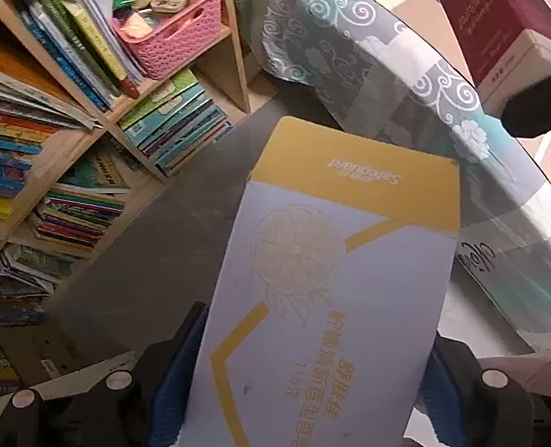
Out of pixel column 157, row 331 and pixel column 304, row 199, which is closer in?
pixel column 304, row 199

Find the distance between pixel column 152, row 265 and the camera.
approx. 88.9cm

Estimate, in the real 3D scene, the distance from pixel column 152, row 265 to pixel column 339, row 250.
approx. 87.7cm

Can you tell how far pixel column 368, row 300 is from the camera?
approx. 8.6cm

